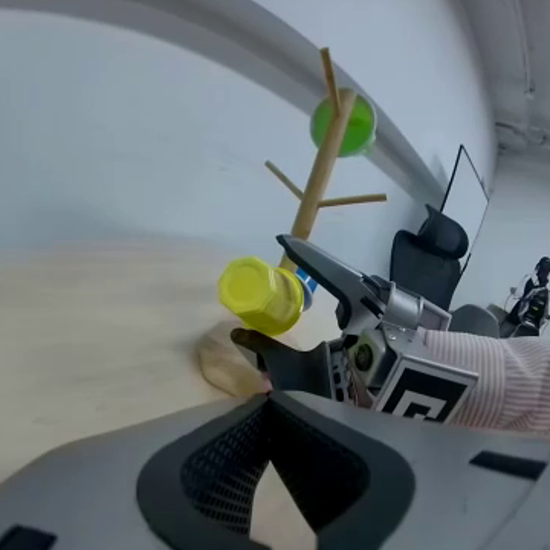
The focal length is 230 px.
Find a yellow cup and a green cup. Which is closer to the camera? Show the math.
Yellow cup: pixel (262, 294), depth: about 17.4 cm
Green cup: pixel (359, 133), depth: about 20.9 cm
Compare the depths: 17.4 < 20.9
Answer: yellow cup
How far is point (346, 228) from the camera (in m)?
1.208
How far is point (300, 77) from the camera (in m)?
0.709
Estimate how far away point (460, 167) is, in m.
1.151
